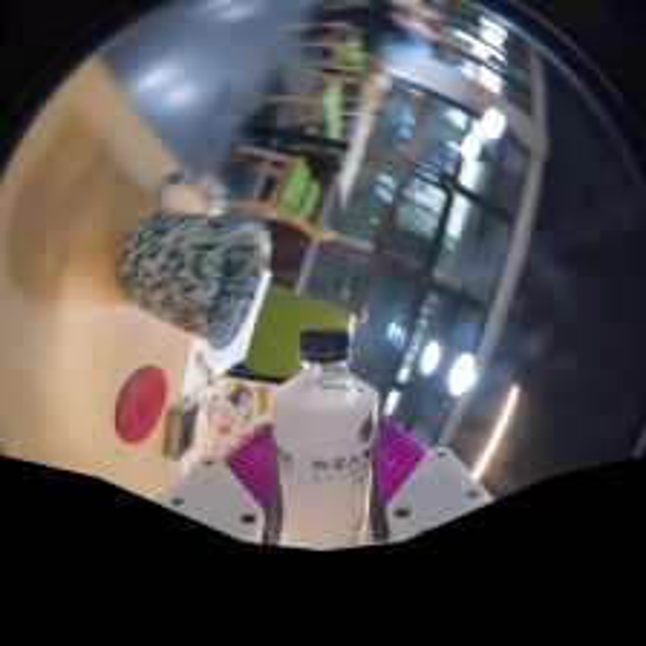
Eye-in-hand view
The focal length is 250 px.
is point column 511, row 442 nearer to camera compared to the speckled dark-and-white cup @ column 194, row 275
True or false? false
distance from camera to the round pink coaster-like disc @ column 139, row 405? The depth is 0.2m.
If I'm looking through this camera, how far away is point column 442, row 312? Roughly 2.9m from the viewpoint.
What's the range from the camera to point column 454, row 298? The depth is 2.9m.
